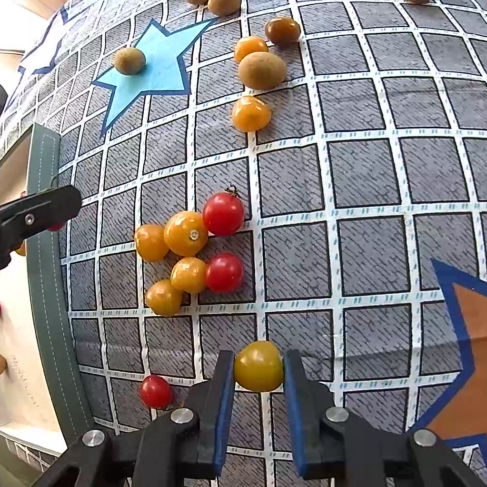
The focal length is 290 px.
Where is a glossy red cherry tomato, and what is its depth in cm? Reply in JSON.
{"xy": [157, 392], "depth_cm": 15.8}
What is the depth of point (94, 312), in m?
0.188
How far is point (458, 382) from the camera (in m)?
0.119
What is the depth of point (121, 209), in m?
0.180
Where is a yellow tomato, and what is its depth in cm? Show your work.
Location: (257, 370)
Edge pixels: (256, 341), (260, 392)
Size in the image = √((260 − 256)² + (392 − 341)²) = 51 px
Actual size ≈ 2.1 cm
Distance from the camera = focal length × actual size / size in the image = 290 × 2.1 / 51 = 11.9 cm
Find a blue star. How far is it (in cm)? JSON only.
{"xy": [164, 74], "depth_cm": 17.4}
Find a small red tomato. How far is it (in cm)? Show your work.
Location: (225, 267)
Edge pixels: (224, 252), (224, 292)
Size in the image = 292 − 252 = 40 px
Actual size ≈ 2.0 cm
Distance from the camera = focal length × actual size / size in the image = 290 × 2.0 / 40 = 14.5 cm
